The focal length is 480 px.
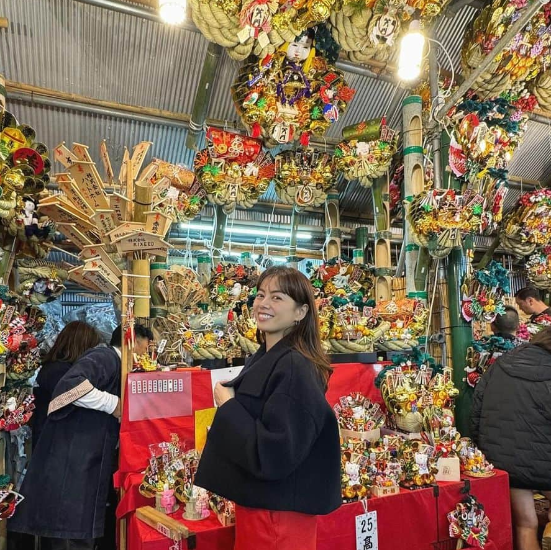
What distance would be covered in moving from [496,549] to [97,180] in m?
2.99

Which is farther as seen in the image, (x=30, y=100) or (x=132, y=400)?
(x=30, y=100)

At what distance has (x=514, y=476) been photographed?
2.86 meters

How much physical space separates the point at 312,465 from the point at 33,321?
8.16 feet

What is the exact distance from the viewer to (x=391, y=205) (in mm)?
4564

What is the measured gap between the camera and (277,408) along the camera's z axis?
4.80ft

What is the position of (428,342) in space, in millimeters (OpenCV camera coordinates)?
(1300, 574, 4119)

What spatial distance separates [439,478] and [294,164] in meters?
2.50

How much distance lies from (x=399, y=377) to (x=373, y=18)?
8.50 ft

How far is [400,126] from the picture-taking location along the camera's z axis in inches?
207

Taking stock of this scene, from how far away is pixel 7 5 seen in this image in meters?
3.48

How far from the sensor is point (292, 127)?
3723mm

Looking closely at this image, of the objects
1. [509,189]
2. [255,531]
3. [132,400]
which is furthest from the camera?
[509,189]

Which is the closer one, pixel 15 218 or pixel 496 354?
pixel 15 218

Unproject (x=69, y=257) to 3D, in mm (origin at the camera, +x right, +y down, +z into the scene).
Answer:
(-2344, -194, 5442)

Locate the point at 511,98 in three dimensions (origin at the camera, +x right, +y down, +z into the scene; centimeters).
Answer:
(212, -159, 439)

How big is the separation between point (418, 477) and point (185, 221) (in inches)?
98.2

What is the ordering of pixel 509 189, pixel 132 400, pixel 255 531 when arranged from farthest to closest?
pixel 509 189
pixel 132 400
pixel 255 531

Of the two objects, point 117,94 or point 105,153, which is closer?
point 105,153

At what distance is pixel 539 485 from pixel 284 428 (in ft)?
7.05

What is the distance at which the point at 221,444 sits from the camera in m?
1.53

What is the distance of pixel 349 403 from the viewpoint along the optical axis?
2969 millimetres

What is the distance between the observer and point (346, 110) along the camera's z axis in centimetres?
496
